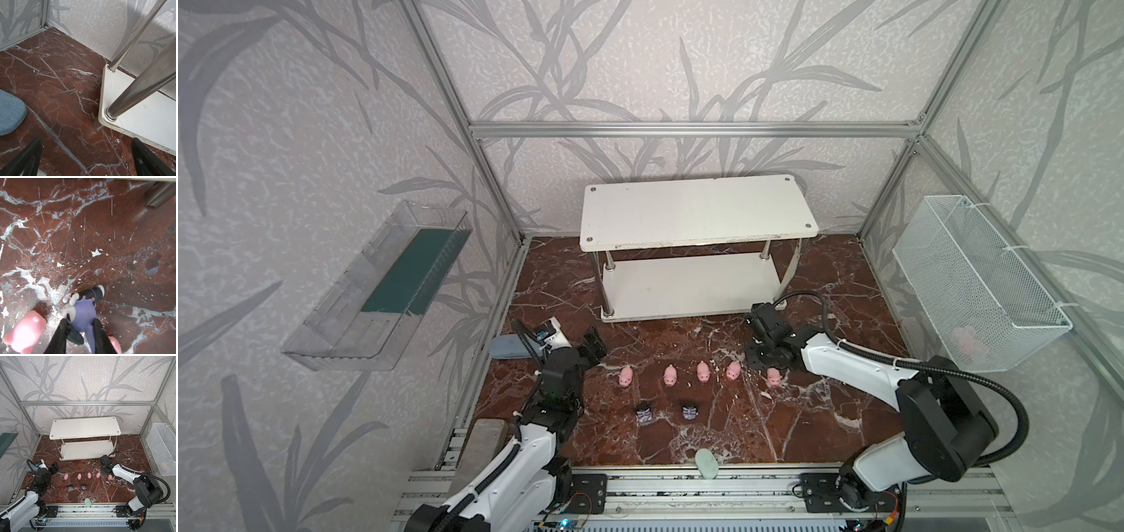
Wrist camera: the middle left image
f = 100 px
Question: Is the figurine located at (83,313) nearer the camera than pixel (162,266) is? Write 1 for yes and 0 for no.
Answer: 1

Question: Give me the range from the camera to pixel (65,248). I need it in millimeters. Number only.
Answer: 128

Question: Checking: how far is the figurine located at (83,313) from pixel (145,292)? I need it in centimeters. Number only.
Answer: 9.5

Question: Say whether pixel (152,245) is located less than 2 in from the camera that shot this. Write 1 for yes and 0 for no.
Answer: 0

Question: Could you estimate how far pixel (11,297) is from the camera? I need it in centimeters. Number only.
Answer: 12.4

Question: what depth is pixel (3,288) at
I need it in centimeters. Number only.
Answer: 12.3

